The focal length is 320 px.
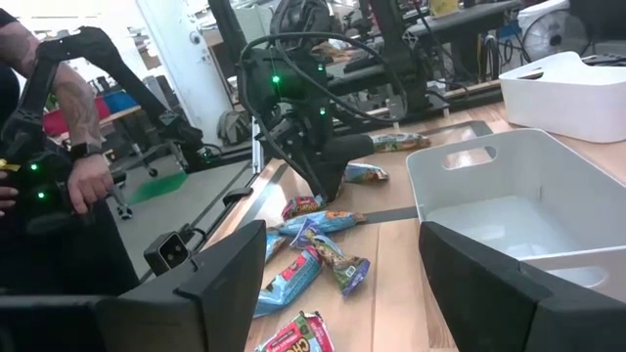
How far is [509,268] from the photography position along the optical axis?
0.233 feet

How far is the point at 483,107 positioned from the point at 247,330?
0.700 metres

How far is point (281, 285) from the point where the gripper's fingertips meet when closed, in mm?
235

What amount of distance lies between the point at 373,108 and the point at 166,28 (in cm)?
344.1

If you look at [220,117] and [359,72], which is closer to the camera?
[359,72]

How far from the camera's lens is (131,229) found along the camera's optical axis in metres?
2.780

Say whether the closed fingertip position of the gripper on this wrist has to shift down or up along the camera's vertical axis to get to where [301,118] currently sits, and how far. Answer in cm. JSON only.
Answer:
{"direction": "up", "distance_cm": 9.8}

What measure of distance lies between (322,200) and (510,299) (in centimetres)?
40.8

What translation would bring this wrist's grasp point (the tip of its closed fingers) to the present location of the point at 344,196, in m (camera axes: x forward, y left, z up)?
(0.387, -0.038, -0.010)

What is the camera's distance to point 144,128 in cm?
354.2

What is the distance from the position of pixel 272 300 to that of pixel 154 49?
3808 millimetres

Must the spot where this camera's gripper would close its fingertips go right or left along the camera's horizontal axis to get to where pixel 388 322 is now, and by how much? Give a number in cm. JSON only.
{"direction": "right", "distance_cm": 5.4}

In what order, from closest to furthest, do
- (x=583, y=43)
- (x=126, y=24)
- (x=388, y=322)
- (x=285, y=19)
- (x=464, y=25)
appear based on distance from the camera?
(x=388, y=322) < (x=285, y=19) < (x=464, y=25) < (x=583, y=43) < (x=126, y=24)

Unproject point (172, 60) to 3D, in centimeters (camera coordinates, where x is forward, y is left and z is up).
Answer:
(345.1, 153.5, 128.3)

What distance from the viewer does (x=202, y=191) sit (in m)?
3.089

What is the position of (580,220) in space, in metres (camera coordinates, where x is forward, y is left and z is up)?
(0.281, -0.238, -0.038)

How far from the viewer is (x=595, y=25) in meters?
3.212

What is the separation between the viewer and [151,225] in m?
2.707

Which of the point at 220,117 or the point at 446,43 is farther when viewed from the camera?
the point at 220,117

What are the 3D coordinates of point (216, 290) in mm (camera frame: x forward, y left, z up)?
(65, 20, -23)

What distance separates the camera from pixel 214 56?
3.596 m

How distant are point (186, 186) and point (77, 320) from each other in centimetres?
359.2

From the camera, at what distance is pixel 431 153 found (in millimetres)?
360

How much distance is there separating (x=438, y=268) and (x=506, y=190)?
333 millimetres

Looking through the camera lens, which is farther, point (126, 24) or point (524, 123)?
point (126, 24)

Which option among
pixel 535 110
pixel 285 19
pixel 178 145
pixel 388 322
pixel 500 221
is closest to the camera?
pixel 388 322

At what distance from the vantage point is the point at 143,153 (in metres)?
3.578
